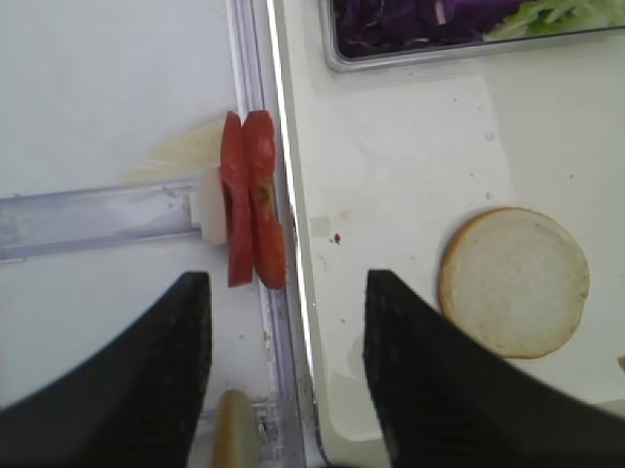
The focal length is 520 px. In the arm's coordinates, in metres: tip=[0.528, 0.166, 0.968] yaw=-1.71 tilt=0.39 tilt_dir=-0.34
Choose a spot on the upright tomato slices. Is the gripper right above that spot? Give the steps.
Upright tomato slices: at (256, 200)
Where the gripper would land: (263, 248)
Gap right in the picture ≈ -0.003 m
Gap up in the picture ≈ 0.024 m
Picture right, in the arm's axes = (cos(yaw), sin(yaw)) = (cos(-1.71), sin(-1.71)) = (-0.139, -0.990)
Picture up, in the arm's axes = (-sin(yaw), cos(yaw)) = (0.990, -0.139)
Move = gap right * picture right + gap up * picture up = -0.003 * (-0.139, -0.990) + 0.024 * (0.990, -0.139) = (0.024, 0.000) m
New position = tip + move = (0.528, 0.166) + (0.024, 0.000) = (0.552, 0.166) m
Distance to move = sqrt(0.024^2 + 0.000^2) = 0.024 m
Lined up (within 0.02 m)? 0.024 >= 0.02, so no
